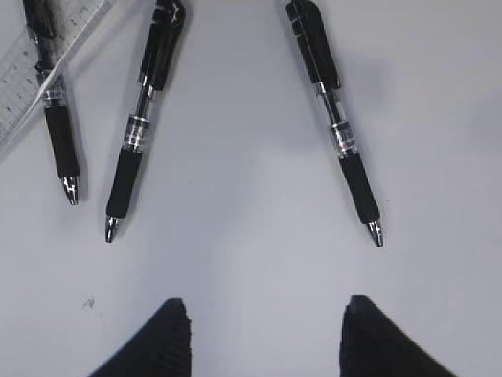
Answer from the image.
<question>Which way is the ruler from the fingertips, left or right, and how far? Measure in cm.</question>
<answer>From here, 13.3 centimeters left.</answer>
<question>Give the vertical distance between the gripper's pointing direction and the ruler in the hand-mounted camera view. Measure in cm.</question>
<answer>Go 2.4 centimeters up.</answer>
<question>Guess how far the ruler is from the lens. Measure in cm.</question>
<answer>25.8 centimeters, roughly.</answer>
